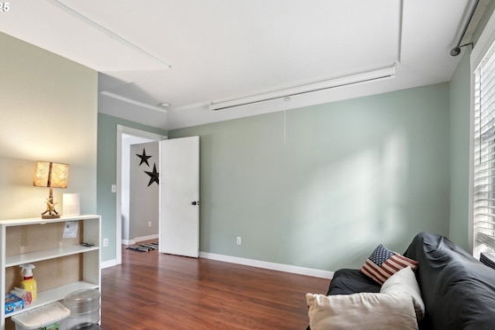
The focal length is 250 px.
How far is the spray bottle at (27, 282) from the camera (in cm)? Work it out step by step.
Edge pixels: (29, 263), (31, 301)
Actual span ≈ 28.3 cm
Span in pixels = √((31 − 29)² + (301 − 263)²) = 38 px
Distance from the camera = focal length × actual span ÷ span in pixels = 250 × 28.3 ÷ 38 = 186.2 cm
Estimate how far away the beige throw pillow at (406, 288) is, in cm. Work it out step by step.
Edge pixels: (382, 284), (424, 314)
Actual span ≈ 29.0 cm
Span in pixels = √((424 − 382)² + (314 − 284)²) = 52 px
Distance from the camera = focal length × actual span ÷ span in pixels = 250 × 29.0 ÷ 52 = 139.4 cm
